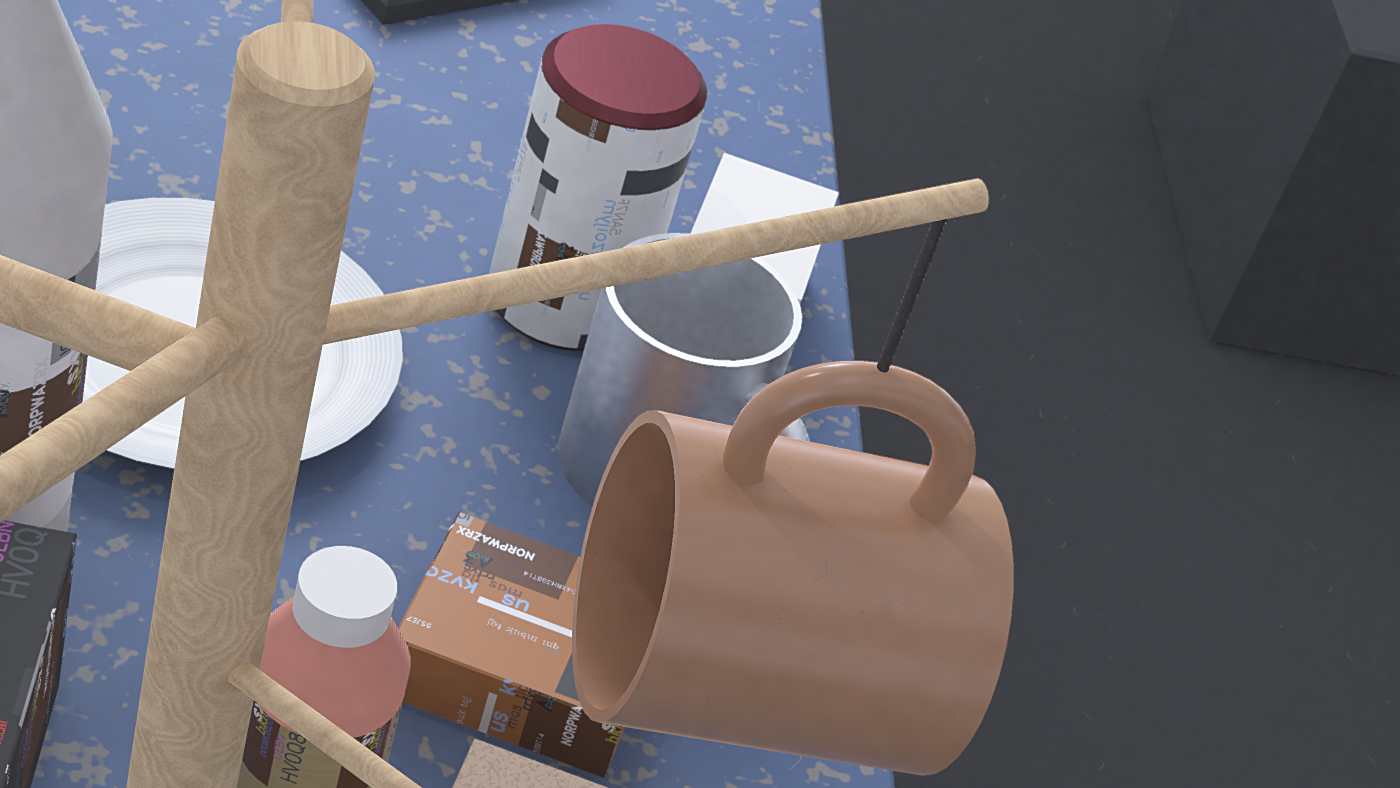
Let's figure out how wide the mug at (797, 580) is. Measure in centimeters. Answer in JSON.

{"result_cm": 10.8}

